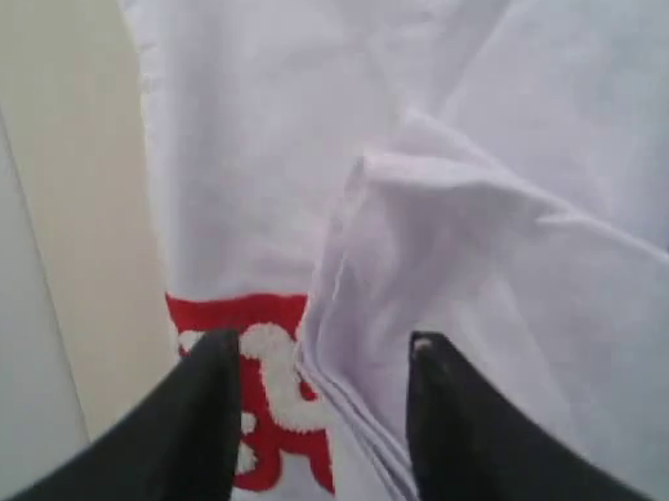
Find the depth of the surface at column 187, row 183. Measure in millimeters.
256mm.

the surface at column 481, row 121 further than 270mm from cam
Nope.

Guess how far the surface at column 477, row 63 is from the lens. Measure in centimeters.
17.4cm.

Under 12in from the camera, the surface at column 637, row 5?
Yep.

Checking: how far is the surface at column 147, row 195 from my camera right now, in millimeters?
286mm.

